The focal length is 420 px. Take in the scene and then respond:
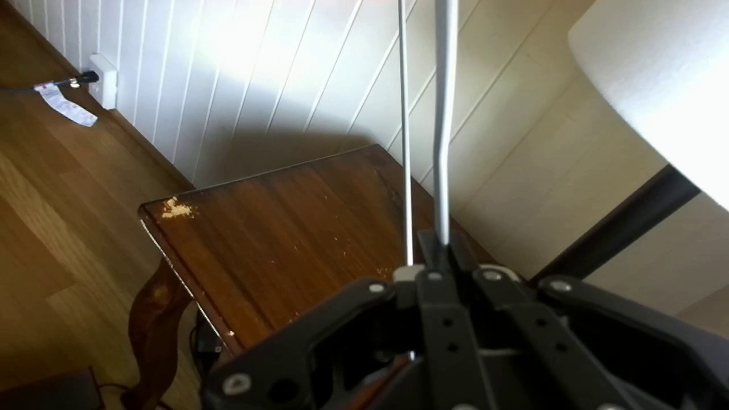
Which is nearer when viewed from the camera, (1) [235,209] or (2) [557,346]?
(2) [557,346]

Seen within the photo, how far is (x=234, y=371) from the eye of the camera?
88 mm

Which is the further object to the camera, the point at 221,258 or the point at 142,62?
the point at 142,62

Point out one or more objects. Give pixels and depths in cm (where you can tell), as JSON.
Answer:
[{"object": "worktop", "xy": [285, 245], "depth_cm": 44.7}, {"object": "coat hanger", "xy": [445, 114]}]

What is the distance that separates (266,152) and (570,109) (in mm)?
596

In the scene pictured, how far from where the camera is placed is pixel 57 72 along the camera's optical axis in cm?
120.0

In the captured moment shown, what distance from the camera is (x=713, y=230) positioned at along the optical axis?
50.7 centimetres

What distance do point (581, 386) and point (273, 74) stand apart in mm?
804

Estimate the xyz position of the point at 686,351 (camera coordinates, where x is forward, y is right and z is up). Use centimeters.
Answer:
(9.4, 7.2, -3.2)

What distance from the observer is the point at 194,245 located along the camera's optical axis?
1.298ft

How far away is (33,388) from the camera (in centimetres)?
55.5

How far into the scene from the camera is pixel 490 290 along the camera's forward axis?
120 mm

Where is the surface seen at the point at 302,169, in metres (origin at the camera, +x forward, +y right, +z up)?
(0.542, -0.085, 0.049)

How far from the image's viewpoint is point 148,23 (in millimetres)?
949

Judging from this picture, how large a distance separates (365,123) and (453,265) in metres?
0.603

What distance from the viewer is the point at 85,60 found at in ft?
3.853

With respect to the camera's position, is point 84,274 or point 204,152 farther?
point 204,152

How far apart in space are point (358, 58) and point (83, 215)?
72.4 cm
